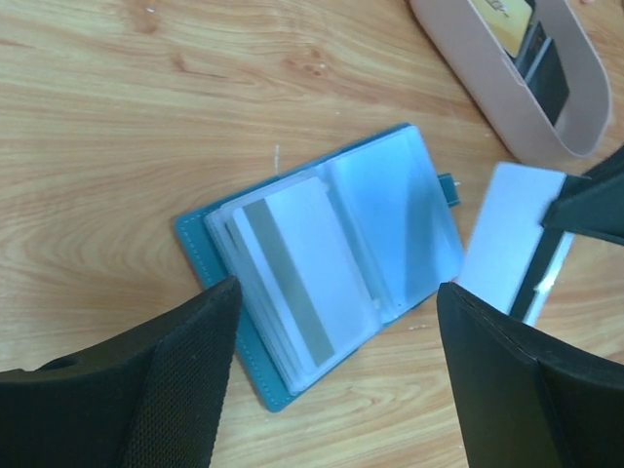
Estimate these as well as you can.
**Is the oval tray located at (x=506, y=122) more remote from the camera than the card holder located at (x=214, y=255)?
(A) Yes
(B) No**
A

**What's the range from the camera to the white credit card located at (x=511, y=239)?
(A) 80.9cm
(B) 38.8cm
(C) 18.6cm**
C

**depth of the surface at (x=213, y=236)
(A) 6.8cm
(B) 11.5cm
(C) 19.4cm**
C

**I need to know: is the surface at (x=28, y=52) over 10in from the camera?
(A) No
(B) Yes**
A

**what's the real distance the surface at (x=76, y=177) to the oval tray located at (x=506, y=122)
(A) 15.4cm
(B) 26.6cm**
B

